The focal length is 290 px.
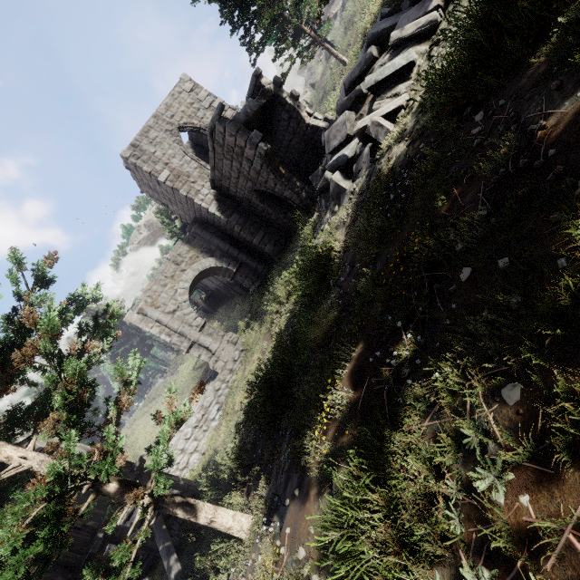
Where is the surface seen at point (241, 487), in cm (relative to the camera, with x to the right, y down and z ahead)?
(-123, 499, 734)

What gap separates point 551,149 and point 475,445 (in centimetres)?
225

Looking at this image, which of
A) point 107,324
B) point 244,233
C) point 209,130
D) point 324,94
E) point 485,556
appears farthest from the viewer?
point 324,94

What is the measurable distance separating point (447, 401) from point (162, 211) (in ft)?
187

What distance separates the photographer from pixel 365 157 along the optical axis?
21.7ft

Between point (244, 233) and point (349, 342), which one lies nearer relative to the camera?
point (349, 342)

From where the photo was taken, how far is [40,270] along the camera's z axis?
5.35m

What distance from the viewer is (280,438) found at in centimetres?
630

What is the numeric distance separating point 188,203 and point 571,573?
17.8m

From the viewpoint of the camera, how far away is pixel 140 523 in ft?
45.5

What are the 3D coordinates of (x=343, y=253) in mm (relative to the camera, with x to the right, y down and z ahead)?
(1188, -823, 6500)

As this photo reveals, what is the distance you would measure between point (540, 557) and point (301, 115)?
1419cm

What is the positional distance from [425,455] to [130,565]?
501cm

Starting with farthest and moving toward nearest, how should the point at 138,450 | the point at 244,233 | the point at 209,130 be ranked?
the point at 138,450 > the point at 244,233 > the point at 209,130

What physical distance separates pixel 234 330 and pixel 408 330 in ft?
71.8

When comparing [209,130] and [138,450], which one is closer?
[209,130]

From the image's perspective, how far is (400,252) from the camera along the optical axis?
11.8ft

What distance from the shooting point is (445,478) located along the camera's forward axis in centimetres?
206

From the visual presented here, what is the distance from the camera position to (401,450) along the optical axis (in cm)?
235

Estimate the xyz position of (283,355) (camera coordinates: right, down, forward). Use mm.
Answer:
(-165, 1592, 7027)

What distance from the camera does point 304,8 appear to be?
14984mm

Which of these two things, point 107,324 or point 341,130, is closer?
point 107,324

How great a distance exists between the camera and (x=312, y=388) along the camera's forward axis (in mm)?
4805
